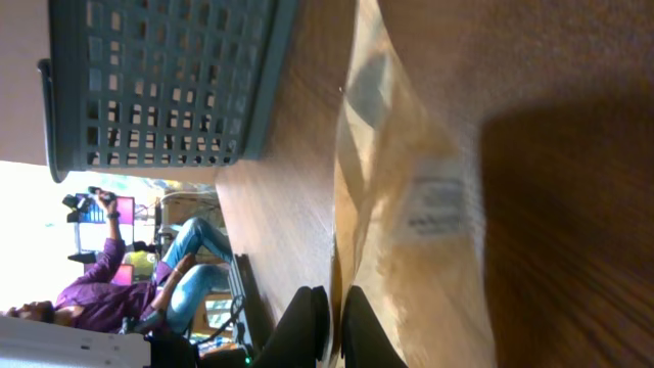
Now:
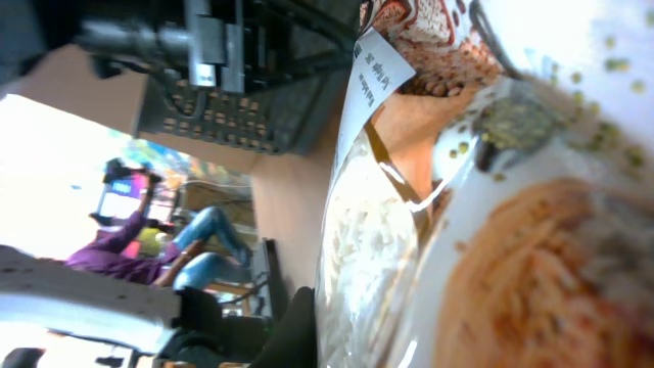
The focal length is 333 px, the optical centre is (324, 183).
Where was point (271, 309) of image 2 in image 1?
[251, 336]
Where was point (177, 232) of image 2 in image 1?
[164, 250]
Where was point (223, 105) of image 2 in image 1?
[151, 125]
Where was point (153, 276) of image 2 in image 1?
[148, 300]
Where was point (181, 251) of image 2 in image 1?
[172, 269]
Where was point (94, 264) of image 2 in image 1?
[85, 298]
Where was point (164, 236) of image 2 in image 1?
[153, 256]
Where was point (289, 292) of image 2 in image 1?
[269, 313]
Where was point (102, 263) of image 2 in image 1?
[94, 295]
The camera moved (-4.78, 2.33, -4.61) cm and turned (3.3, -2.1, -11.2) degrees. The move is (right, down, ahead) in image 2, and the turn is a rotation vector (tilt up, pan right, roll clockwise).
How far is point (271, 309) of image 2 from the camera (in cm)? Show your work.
In image 1: (251, 336)
Lens distortion: small
Without the rotation = (251, 336) rotated by (-3.3, 2.1, 11.2) degrees = (231, 342)
Shift in x = 231 - 271 = -40 px
Pixels from centre = 231 - 324 = -93 px
Depth = (focal length * move right - pixels from centre * move ahead) / shift = (333 * (-4.78) - (-93) * (-4.61)) / (-40) = (-1591.74 - 428.73) / (-40) = -2020.47 / (-40) = 50.5 cm
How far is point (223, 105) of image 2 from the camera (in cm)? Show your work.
In image 1: (151, 125)
Lens distortion: small
Without the rotation = (151, 125) rotated by (-3.3, 2.1, 11.2) degrees = (180, 115)
Shift in x = 180 - 223 = -43 px
Pixels from centre = 180 - 324 = -144 px
Depth = (focal length * move right - pixels from centre * move ahead) / shift = (333 * (-4.78) - (-144) * (-4.61)) / (-43) = (-1591.74 - 663.84) / (-43) = -2255.58 / (-43) = 52.5 cm
